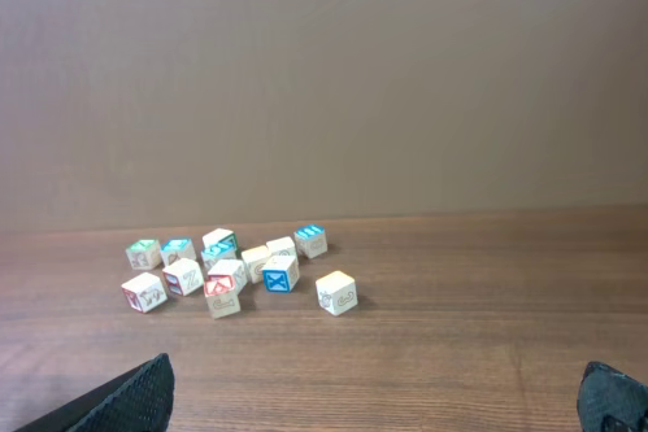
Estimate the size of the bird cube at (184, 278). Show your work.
Actual size ~ 4.0 cm
Opposite edges: (175, 261), (191, 292)
Size in the image = sqrt((191 - 175)**2 + (292 - 261)**2) = 35 px
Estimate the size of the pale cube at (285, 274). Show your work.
Actual size ~ 3.9 cm
Opposite edges: (262, 274), (299, 274)
Size in the image = 299 - 262 = 37 px
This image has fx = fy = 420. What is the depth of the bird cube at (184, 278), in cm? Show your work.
Distance = focal length * actual size / size in the image = 420 * 4.0 / 35 = 48.0 cm
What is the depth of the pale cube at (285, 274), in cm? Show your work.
Distance = focal length * actual size / size in the image = 420 * 3.9 / 37 = 44.3 cm
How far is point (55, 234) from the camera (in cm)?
69.1
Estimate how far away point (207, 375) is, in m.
0.359
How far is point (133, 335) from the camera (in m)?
0.421
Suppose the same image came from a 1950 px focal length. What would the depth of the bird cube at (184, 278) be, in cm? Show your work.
Distance = focal length * actual size / size in the image = 1950 * 4.0 / 35 = 222.9 cm
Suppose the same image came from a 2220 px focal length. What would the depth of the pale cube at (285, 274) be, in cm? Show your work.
Distance = focal length * actual size / size in the image = 2220 * 3.9 / 37 = 234.0 cm
